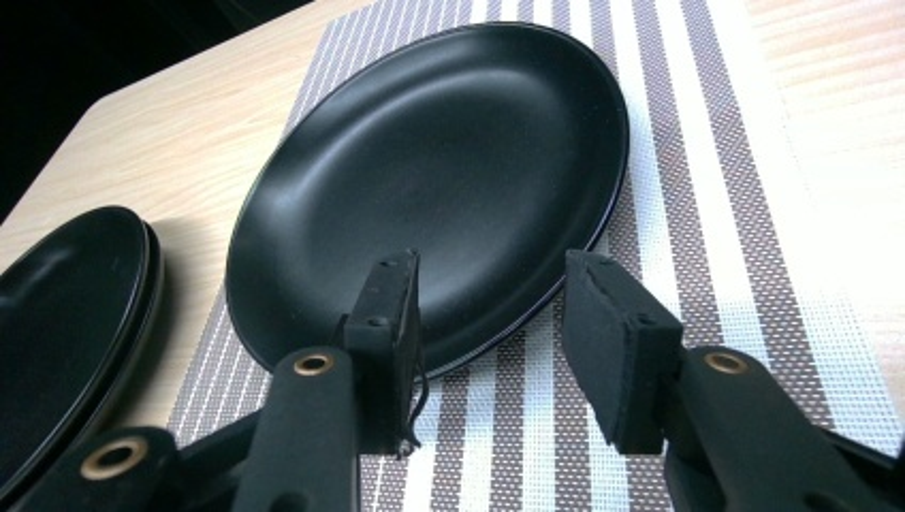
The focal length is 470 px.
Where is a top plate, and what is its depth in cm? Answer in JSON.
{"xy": [453, 158], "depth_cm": 24.6}
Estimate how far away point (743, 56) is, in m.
0.206
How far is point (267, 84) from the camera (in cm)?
41.3
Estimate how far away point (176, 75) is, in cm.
53.9
